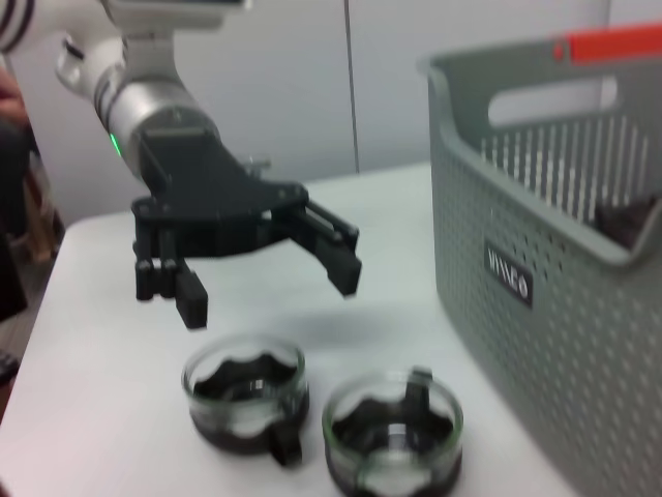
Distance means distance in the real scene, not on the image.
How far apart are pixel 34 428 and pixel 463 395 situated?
0.928 feet

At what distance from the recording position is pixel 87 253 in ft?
2.122

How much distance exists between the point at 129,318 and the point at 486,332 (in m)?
0.299

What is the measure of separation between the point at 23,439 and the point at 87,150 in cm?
45.1

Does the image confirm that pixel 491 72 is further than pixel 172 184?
Yes

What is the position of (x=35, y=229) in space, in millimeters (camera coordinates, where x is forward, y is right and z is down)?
(2191, -1044, -81)

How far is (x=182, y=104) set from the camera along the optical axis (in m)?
0.414

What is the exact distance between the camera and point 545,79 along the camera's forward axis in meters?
0.484

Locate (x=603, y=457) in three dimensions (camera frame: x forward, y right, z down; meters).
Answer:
(0.298, 0.125, 0.096)

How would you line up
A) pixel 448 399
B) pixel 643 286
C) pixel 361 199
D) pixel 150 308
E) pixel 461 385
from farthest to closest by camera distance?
pixel 361 199 > pixel 150 308 > pixel 461 385 > pixel 448 399 > pixel 643 286

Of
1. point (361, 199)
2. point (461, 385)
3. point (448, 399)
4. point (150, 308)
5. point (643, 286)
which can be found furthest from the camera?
point (361, 199)

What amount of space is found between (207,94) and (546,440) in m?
0.566

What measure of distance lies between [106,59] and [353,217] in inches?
11.97

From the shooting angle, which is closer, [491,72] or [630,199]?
[491,72]

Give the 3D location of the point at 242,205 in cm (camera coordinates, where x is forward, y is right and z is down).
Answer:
(35.2, -5.3, -2.7)

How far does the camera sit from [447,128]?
391 mm

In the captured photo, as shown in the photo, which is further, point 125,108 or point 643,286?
point 125,108

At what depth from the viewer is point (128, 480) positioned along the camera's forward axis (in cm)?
36.9

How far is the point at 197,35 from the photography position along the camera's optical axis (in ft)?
2.350

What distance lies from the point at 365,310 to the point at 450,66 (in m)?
0.195

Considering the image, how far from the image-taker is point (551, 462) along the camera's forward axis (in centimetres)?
34.7

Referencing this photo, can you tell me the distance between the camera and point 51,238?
7.325 ft

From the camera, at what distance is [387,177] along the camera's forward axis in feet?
2.478
